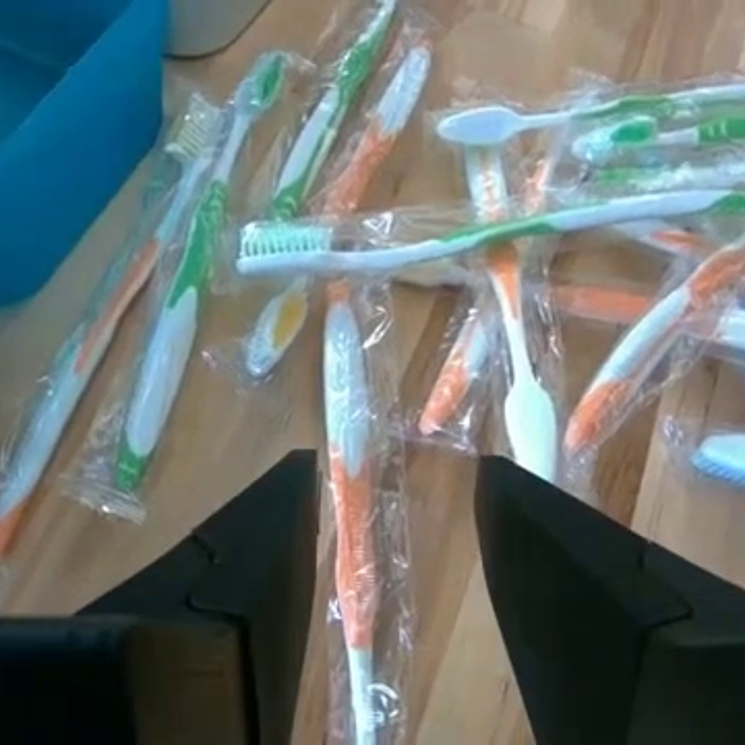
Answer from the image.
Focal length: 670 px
horizontal and vertical end effector correction for the toothbrush at pixel column 257, row 92 (cm; positive means right and up): -4.3, 7.3
the toothbrush at pixel column 257, row 92 offset from the fingertips along pointing direction (cm): 20.2
